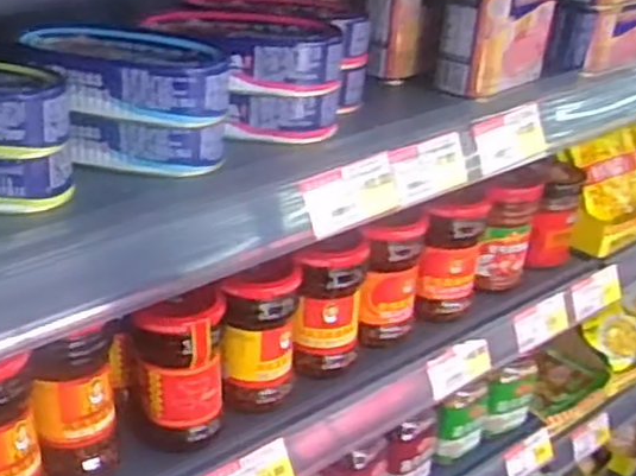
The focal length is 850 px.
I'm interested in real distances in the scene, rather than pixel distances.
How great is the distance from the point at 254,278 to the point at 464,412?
1.320 feet

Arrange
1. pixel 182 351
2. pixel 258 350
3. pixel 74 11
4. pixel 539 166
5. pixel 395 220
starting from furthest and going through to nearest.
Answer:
pixel 539 166 → pixel 74 11 → pixel 395 220 → pixel 258 350 → pixel 182 351

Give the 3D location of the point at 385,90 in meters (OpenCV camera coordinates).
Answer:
(0.052, -0.117, 0.728)

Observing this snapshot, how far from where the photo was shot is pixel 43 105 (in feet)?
1.490

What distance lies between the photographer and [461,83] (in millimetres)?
691

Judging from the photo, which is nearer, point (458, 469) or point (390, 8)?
point (390, 8)

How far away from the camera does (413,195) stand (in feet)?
2.000

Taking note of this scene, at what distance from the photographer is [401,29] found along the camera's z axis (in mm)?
725

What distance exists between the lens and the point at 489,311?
84.0 cm

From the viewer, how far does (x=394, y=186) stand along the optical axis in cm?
59.2

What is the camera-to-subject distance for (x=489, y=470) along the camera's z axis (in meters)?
0.972

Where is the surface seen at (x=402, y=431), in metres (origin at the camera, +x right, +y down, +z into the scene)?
(0.084, 0.196, 0.864)

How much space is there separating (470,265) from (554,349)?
48.5 centimetres

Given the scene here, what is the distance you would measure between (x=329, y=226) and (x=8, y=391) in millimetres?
223

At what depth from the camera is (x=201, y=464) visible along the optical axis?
0.585 m

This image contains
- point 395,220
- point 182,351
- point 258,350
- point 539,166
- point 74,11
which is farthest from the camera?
point 539,166

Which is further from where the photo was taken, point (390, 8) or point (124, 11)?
point (124, 11)

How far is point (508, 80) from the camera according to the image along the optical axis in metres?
0.708

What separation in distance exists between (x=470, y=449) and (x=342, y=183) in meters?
0.485

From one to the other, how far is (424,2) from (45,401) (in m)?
0.427

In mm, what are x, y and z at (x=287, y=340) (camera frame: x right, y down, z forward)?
(-23, 77, 638)

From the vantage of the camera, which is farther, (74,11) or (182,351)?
(74,11)

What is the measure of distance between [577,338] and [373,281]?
58.9cm
